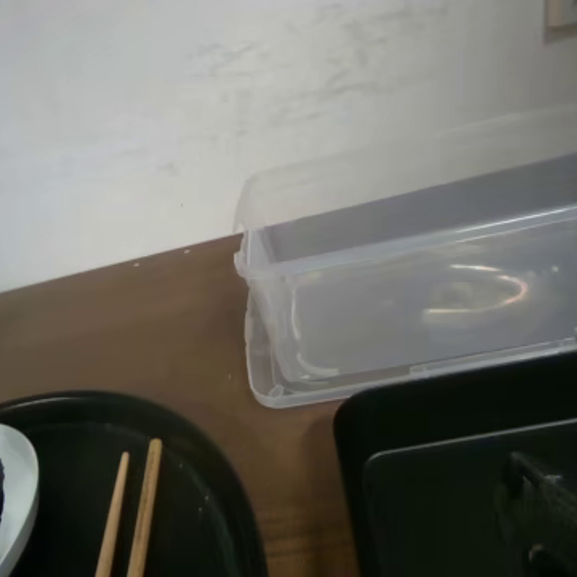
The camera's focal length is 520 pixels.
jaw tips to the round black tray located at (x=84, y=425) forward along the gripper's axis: 23cm
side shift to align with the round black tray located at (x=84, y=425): 12cm to the left
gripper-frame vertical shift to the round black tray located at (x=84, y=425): 18cm down
